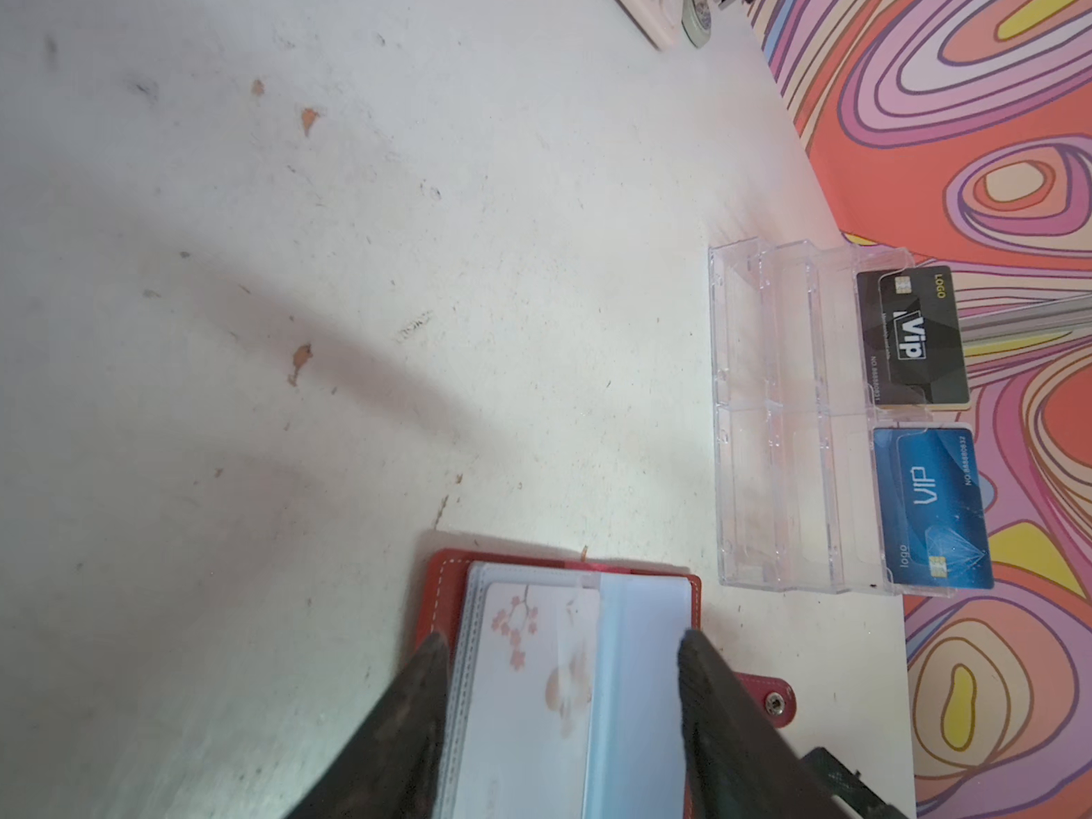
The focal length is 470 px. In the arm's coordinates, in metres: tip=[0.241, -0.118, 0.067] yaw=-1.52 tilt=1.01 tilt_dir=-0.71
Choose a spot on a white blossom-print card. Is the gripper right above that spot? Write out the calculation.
White blossom-print card: pixel (530, 704)
Where the gripper would land: (409, 617)
Offset right in the picture ~ 0.036 m
Offset up in the picture ~ -0.028 m
Picture right, in the arm's axes = (cos(yaw), sin(yaw)) = (cos(-1.52), sin(-1.52)) = (0.051, -0.999)
Picture up, in the arm's axes = (-sin(yaw), cos(yaw)) = (0.999, 0.051)
Move = offset right * picture right + offset up * picture up = 0.036 * (0.051, -0.999) + (-0.028) * (0.999, 0.051) = (-0.026, -0.037) m
Target = tip + move = (0.241, -0.118) + (-0.026, -0.037) = (0.215, -0.155) m
Length of the move = sqrt((-0.026)**2 + (-0.037)**2) = 0.045 m
Lined up (within 0.02 m)? 0.045 >= 0.02, so no
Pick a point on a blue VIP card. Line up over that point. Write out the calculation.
Blue VIP card: pixel (933, 528)
Where the gripper would land: (409, 617)
Offset right in the picture ~ 0.279 m
Offset up in the picture ~ 0.013 m
Picture right, in the arm's axes = (cos(yaw), sin(yaw)) = (cos(-1.52), sin(-1.52)) = (0.051, -0.999)
Picture up, in the arm's axes = (-sin(yaw), cos(yaw)) = (0.999, 0.051)
Move = offset right * picture right + offset up * picture up = 0.279 * (0.051, -0.999) + 0.013 * (0.999, 0.051) = (0.027, -0.278) m
Target = tip + move = (0.241, -0.118) + (0.027, -0.278) = (0.268, -0.396) m
Length of the move = sqrt(0.027**2 + (-0.278)**2) = 0.279 m
Lined up before moving (within 0.02 m)? 0.279 >= 0.02, so no
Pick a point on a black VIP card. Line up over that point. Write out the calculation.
Black VIP card: pixel (905, 302)
Where the gripper would land: (409, 617)
Offset right in the picture ~ 0.282 m
Offset up in the picture ~ 0.145 m
Picture right, in the arm's axes = (cos(yaw), sin(yaw)) = (cos(-1.52), sin(-1.52)) = (0.051, -0.999)
Picture up, in the arm's axes = (-sin(yaw), cos(yaw)) = (0.999, 0.051)
Move = offset right * picture right + offset up * picture up = 0.282 * (0.051, -0.999) + 0.145 * (0.999, 0.051) = (0.159, -0.274) m
Target = tip + move = (0.241, -0.118) + (0.159, -0.274) = (0.400, -0.392) m
Length of the move = sqrt(0.159**2 + (-0.274)**2) = 0.317 m
Lined up before moving (within 0.02 m)? 0.317 >= 0.02, so no
